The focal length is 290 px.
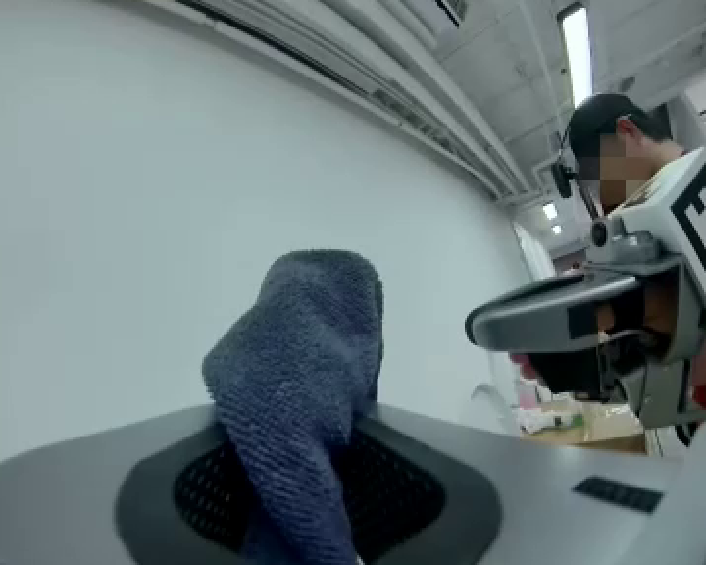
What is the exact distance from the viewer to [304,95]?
1.280 m

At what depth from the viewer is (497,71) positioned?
194.6 centimetres

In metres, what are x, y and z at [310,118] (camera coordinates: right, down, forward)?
(-0.180, -0.772, 1.252)

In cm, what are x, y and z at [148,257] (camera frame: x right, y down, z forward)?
(-47.2, -5.1, 57.9)

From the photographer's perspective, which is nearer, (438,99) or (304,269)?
(304,269)

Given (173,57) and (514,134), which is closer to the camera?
(173,57)

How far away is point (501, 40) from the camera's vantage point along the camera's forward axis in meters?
1.634

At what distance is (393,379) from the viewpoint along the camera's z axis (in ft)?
3.692

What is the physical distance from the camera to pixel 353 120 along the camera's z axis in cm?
156.2

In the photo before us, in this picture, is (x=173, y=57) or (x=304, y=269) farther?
(x=173, y=57)

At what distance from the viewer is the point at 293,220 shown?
3.192 feet

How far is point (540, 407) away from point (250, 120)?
70.93 inches

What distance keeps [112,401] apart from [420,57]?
1.884m

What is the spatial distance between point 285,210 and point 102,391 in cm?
74.6

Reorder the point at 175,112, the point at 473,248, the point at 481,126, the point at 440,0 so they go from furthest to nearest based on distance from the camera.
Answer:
the point at 473,248
the point at 481,126
the point at 440,0
the point at 175,112

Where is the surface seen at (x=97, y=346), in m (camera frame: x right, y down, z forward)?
(-0.503, 0.141, 0.453)

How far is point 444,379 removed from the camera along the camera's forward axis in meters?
1.419

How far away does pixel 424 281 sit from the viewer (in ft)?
5.100

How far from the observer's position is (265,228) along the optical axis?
87.4 centimetres

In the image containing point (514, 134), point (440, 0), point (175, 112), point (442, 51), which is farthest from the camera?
point (514, 134)

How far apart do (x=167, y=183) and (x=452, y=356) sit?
1501 mm

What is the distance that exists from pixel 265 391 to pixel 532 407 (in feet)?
5.522

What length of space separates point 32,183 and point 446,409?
5.588ft
